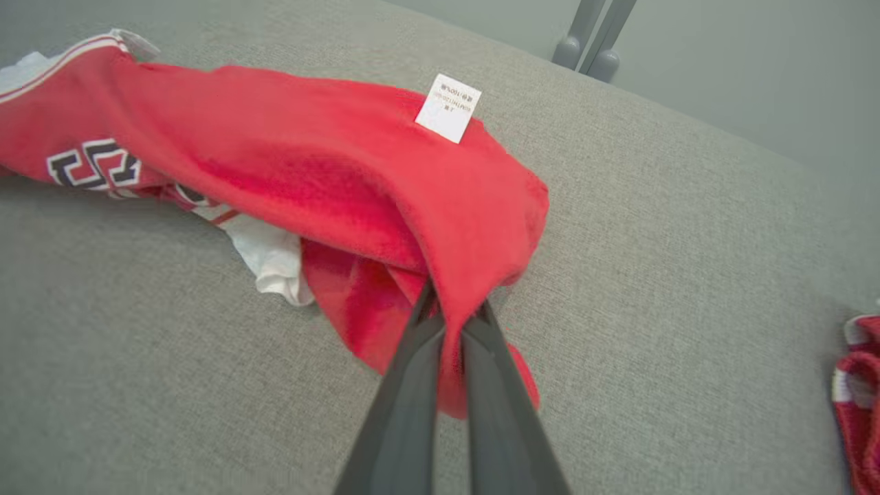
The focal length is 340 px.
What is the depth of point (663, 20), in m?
0.488
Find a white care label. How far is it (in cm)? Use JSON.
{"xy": [444, 114], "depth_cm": 18.0}
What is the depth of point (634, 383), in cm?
18.4
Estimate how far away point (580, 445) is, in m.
0.170
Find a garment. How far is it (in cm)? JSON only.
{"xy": [310, 176], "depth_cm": 12.0}
